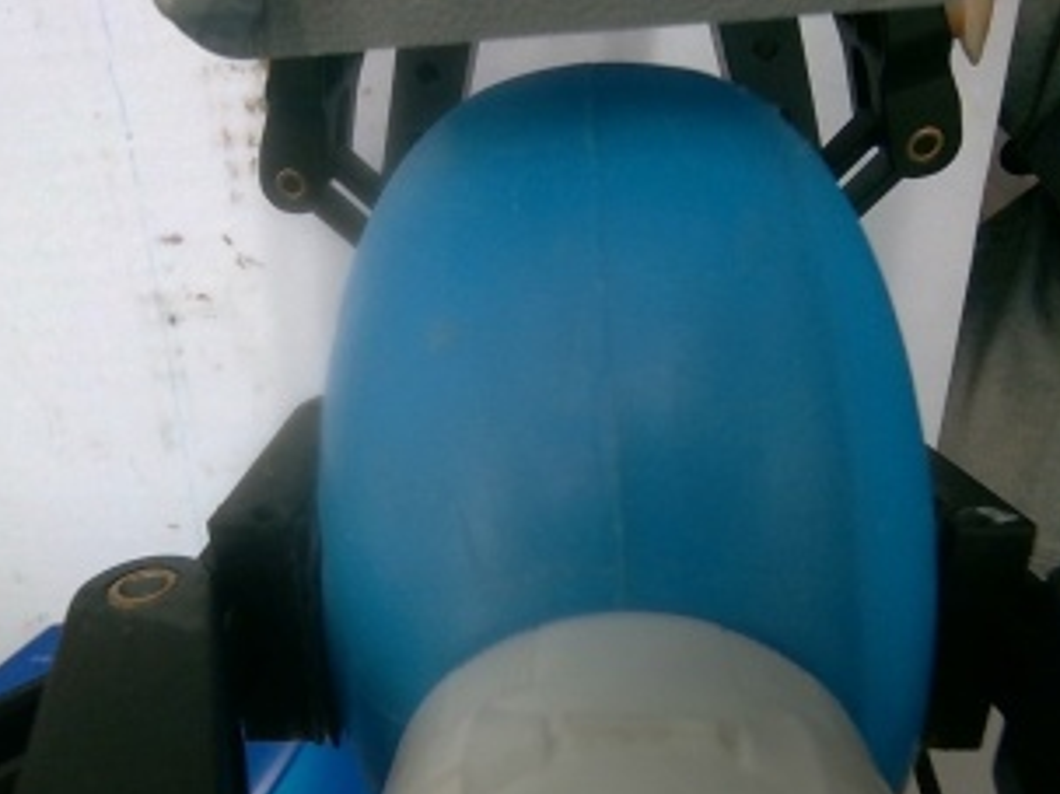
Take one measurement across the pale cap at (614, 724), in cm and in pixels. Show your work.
Physical size ~ 3.2 cm
Edge pixels: (411, 724), (851, 724)
Size in the image = 851 - 411 = 440 px
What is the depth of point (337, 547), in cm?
7.3
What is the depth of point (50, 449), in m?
0.330
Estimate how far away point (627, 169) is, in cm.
7.0
